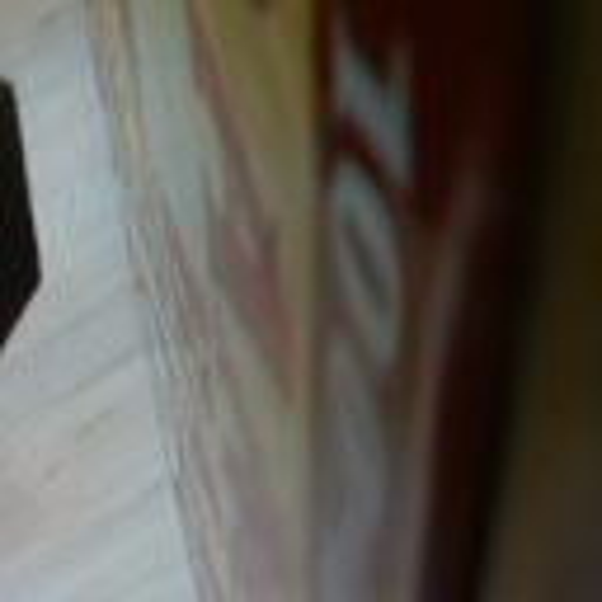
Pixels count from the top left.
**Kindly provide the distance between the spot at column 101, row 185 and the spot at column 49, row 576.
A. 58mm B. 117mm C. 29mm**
B

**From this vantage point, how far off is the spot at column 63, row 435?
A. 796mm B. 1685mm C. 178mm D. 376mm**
C

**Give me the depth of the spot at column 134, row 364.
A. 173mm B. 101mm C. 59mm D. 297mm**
A

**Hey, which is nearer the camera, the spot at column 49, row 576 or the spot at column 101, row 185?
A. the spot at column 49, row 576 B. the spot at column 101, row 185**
B

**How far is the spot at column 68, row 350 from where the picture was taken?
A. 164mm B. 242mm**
A

